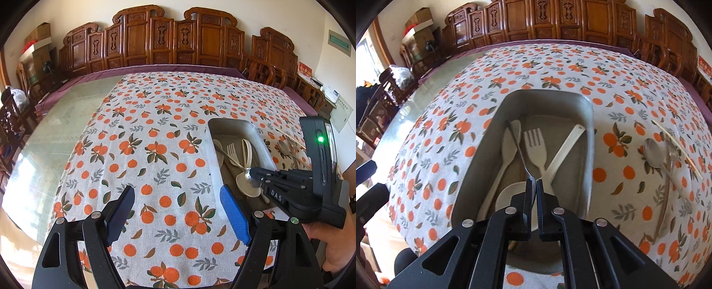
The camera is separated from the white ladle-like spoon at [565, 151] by 7.1 inches.
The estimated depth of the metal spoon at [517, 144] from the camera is 7.5 inches.
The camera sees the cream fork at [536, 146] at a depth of 7.4 inches.
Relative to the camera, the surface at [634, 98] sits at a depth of 9.2 inches.
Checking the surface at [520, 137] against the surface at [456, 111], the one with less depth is the surface at [520, 137].
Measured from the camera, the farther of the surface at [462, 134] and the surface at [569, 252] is the surface at [462, 134].
